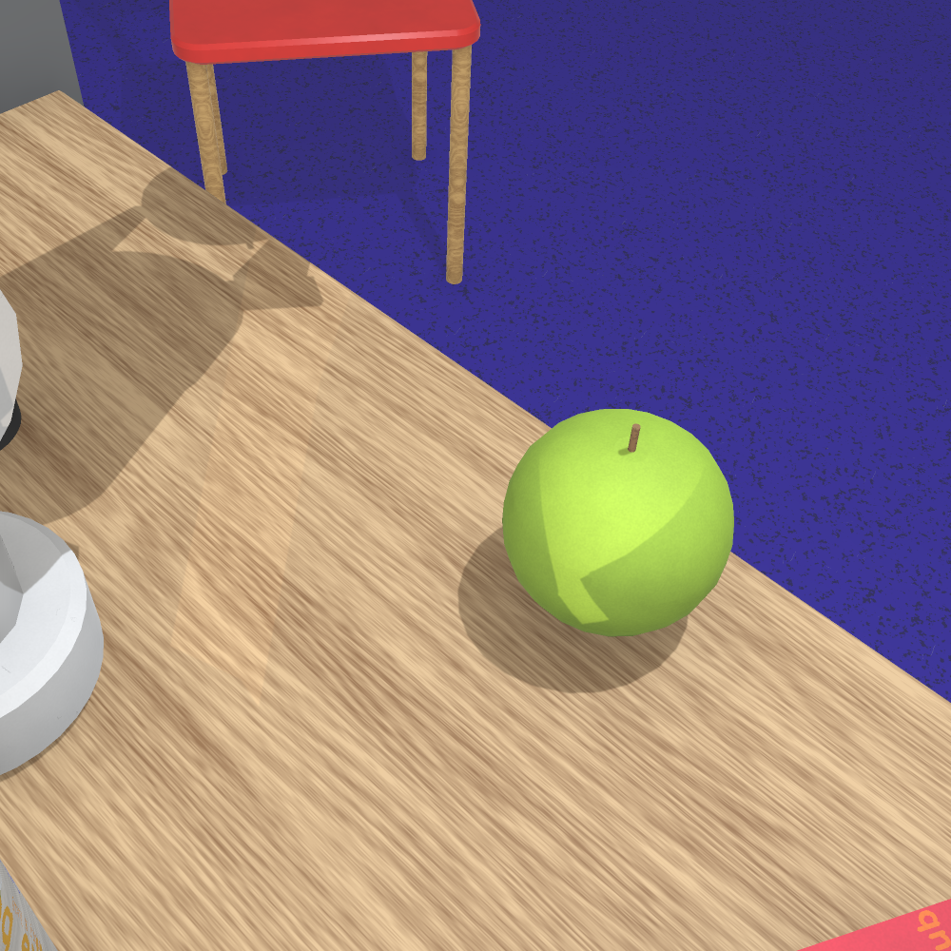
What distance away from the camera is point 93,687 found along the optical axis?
1.221 ft

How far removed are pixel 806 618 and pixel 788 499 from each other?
1336mm

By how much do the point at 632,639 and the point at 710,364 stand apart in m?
1.543

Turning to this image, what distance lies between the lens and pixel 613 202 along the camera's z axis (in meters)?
2.178

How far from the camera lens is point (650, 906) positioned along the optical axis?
0.337 meters

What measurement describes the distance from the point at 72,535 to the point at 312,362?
12.2 centimetres

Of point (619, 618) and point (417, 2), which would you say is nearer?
point (619, 618)

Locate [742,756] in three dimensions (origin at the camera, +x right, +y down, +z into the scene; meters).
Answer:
(0.085, 0.090, 0.370)

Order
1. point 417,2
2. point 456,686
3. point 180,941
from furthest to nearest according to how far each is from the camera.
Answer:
1. point 417,2
2. point 456,686
3. point 180,941

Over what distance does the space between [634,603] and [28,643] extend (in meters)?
0.183

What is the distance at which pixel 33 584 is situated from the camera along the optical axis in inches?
14.21

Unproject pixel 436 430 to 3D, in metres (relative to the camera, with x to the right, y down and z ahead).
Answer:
(-0.016, -0.018, 0.461)

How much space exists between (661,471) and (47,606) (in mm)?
193

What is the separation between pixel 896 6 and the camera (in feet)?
9.044

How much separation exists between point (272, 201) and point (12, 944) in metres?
2.001

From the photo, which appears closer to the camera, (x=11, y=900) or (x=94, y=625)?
(x=11, y=900)

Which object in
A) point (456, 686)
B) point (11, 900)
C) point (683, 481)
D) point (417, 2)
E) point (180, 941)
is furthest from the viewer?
point (417, 2)

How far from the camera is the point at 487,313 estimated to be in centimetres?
195.0

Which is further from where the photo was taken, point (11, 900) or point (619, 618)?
point (619, 618)

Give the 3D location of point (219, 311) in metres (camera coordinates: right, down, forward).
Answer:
(-0.111, -0.071, 0.503)

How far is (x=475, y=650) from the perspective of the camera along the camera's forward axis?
0.393 metres

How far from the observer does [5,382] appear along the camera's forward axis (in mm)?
292

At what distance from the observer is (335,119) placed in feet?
7.641
